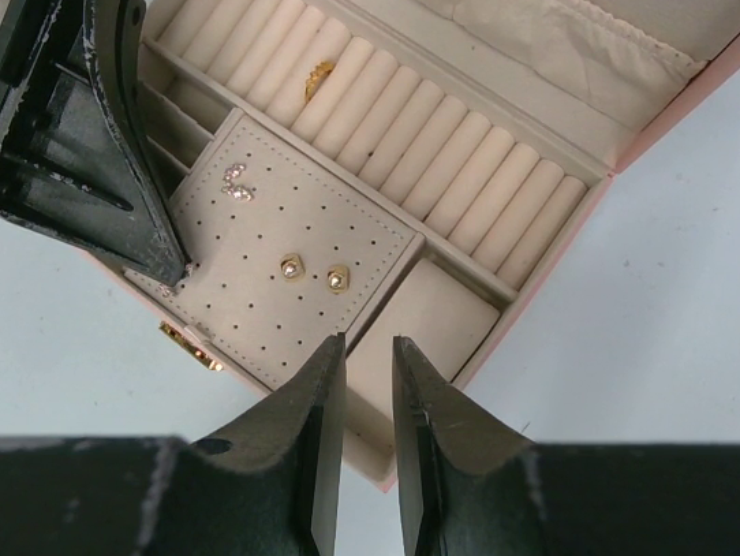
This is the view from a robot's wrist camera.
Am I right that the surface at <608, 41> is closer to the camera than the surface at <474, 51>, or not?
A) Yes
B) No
A) Yes
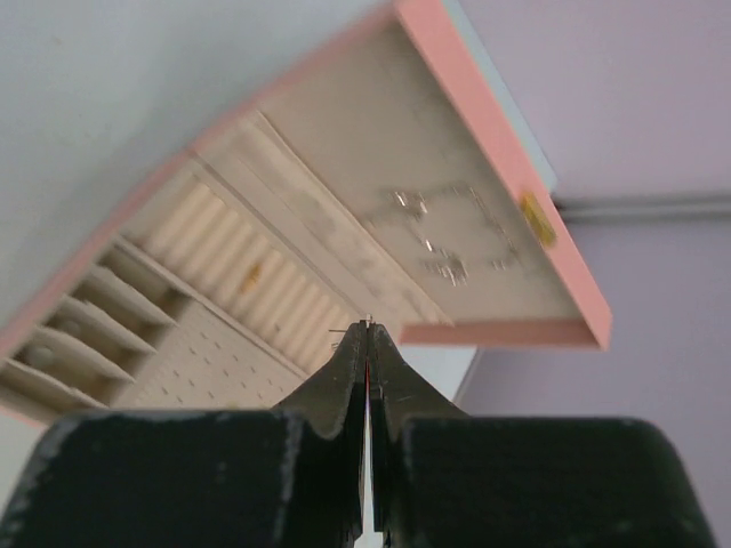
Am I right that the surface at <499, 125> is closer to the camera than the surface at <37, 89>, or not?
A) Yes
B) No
A) Yes
